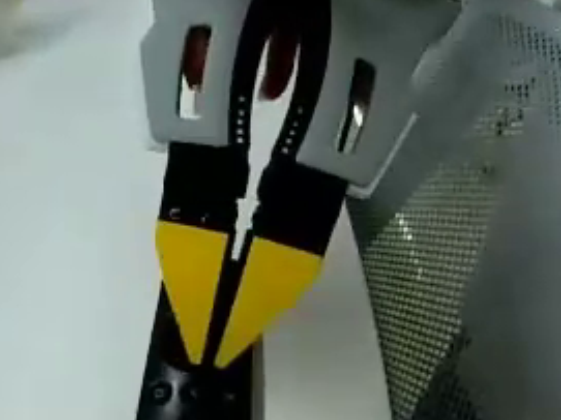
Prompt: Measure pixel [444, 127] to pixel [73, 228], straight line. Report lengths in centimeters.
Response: about 21.2 centimeters

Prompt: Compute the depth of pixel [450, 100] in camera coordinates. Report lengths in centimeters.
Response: about 23.2 centimeters

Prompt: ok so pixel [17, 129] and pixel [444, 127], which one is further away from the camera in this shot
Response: pixel [17, 129]

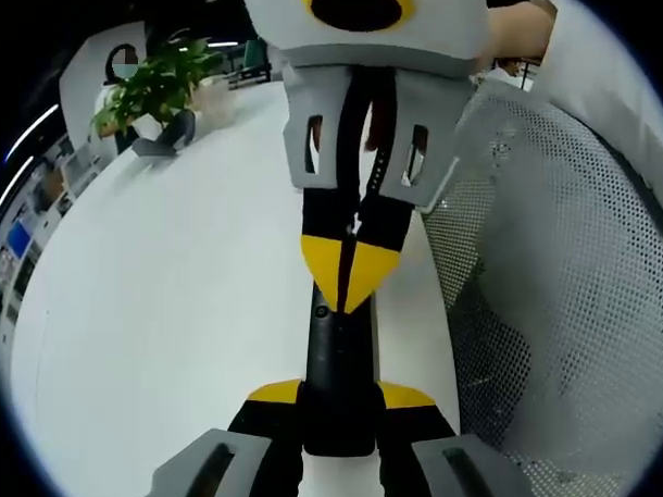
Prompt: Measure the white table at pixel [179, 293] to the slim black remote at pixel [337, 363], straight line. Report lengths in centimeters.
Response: about 15.0 centimeters

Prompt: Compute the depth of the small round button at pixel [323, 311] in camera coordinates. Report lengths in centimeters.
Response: about 15.2 centimeters

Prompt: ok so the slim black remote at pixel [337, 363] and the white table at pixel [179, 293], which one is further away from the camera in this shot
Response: the white table

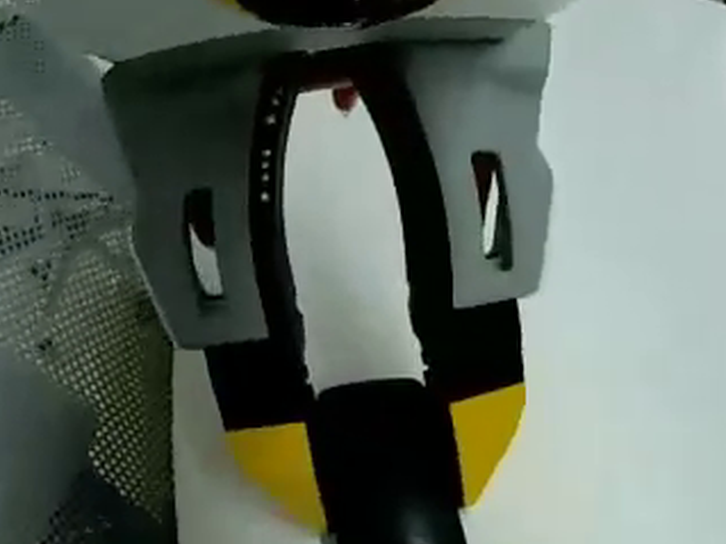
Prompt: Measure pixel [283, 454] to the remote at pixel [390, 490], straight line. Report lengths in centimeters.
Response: about 3.5 centimeters

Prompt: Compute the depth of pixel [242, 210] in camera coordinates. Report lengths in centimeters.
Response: about 9.6 centimeters

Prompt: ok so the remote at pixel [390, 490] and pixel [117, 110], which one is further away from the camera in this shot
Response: the remote at pixel [390, 490]

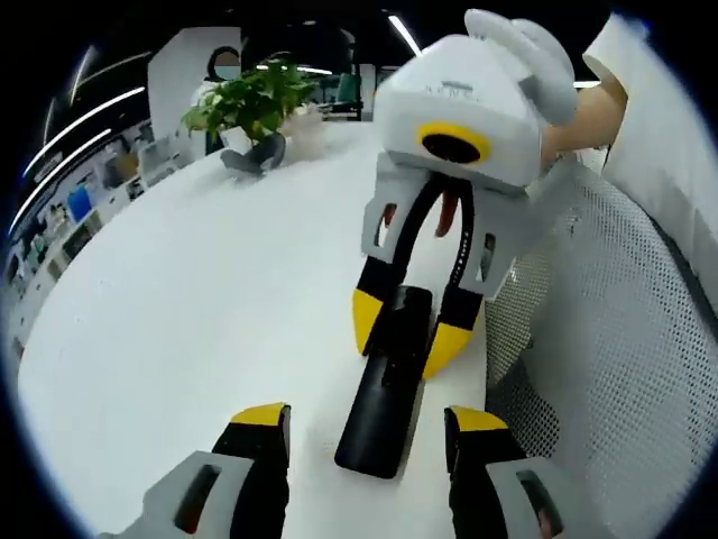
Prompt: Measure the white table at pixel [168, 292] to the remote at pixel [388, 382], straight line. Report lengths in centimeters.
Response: about 27.3 centimeters

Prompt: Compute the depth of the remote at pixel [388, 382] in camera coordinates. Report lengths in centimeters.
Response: about 15.4 centimeters

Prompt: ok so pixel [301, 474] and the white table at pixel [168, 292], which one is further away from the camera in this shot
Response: the white table at pixel [168, 292]

